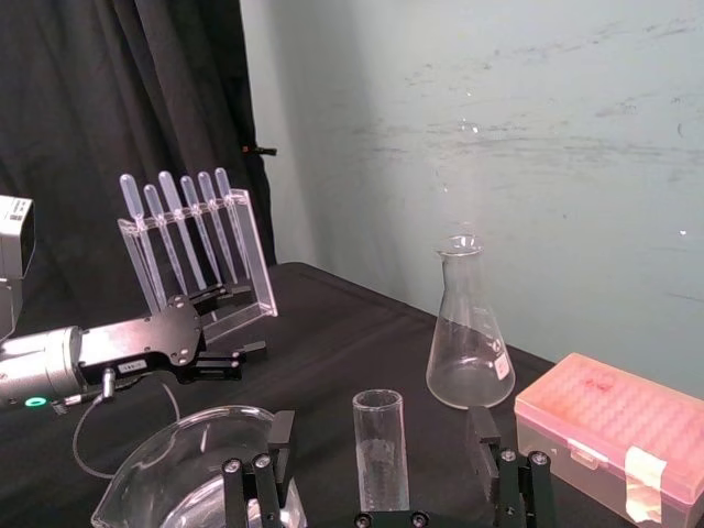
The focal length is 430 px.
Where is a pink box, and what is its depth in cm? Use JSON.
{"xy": [622, 435], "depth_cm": 28.5}
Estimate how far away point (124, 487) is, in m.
0.226
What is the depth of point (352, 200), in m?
1.147
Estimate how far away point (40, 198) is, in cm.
102.5
